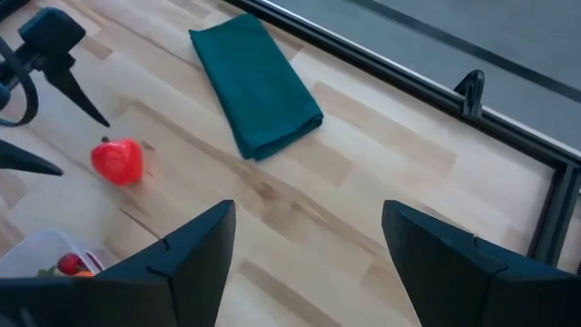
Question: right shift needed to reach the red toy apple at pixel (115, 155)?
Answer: no

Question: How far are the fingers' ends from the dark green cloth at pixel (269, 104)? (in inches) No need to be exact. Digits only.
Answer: 13

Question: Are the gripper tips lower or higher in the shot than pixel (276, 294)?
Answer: higher

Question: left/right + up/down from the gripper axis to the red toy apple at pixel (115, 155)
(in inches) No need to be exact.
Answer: 9 left and 2 down

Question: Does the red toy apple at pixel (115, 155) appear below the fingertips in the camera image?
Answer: no

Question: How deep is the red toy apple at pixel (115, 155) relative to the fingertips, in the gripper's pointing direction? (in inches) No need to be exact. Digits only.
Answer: 9

